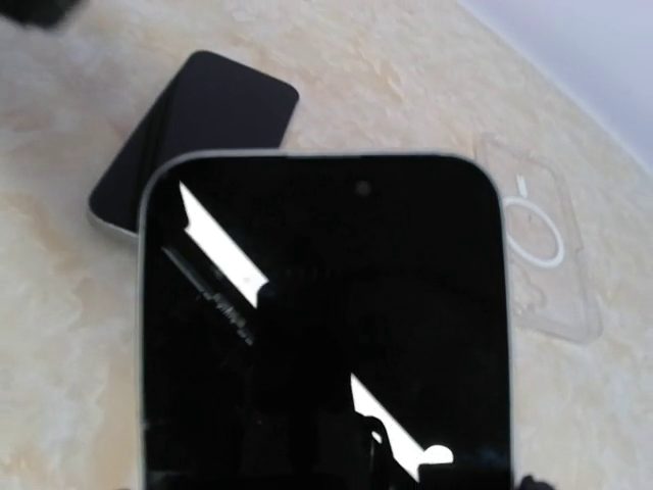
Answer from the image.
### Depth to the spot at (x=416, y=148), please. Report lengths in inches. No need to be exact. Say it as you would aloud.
Thirteen inches.

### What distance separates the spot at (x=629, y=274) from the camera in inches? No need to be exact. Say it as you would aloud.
Fourteen inches.

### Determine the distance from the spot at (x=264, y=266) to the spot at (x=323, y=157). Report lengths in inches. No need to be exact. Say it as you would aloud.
One inch.

